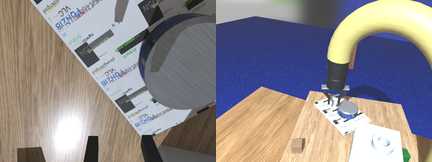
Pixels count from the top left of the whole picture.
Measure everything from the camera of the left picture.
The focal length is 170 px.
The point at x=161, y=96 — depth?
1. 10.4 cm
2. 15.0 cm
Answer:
2
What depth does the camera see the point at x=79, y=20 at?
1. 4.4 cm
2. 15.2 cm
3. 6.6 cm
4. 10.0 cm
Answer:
2
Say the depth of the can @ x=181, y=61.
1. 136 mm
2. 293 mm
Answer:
1
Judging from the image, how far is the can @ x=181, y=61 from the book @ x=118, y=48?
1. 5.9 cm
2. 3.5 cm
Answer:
1
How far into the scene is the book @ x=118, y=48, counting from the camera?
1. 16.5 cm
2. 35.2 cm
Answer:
1
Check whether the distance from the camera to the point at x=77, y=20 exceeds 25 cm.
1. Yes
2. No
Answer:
2
